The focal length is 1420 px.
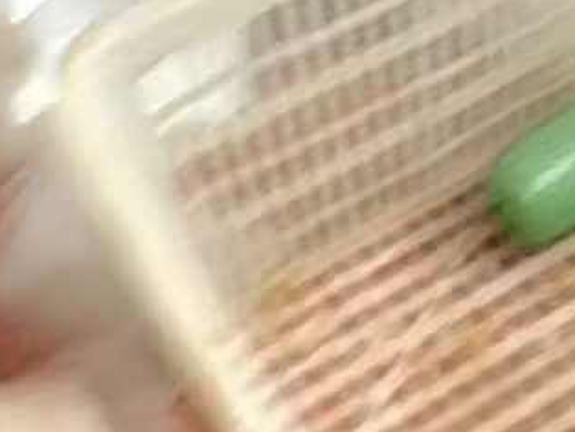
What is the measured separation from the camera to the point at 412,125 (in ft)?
3.056

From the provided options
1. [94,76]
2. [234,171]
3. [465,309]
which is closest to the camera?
[94,76]

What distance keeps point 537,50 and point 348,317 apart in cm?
22.4

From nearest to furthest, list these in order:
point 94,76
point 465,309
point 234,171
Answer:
1. point 94,76
2. point 234,171
3. point 465,309

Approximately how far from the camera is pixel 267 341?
3.241 ft

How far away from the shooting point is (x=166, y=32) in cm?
77.0

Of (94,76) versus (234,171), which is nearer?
(94,76)

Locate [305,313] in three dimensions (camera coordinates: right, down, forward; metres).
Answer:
(0.013, 0.068, 0.987)

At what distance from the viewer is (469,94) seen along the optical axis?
93.9 cm

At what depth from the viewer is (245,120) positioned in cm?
85.0

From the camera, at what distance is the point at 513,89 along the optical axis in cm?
96.3

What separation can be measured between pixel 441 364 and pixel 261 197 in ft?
0.554

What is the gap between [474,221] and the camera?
1.016 meters

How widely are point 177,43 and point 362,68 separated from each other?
0.134m

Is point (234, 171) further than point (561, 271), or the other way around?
point (561, 271)

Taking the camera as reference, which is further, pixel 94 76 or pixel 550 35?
pixel 550 35

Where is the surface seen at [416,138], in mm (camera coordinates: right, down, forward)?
(86, -52, 942)

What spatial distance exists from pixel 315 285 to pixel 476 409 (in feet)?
0.484

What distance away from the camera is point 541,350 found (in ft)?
3.108

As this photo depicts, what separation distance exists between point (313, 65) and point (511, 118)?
8.06 inches

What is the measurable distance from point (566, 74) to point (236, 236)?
261 mm

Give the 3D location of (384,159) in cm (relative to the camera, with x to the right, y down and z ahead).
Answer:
(6.5, -3.8, 94.6)

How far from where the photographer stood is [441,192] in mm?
1004
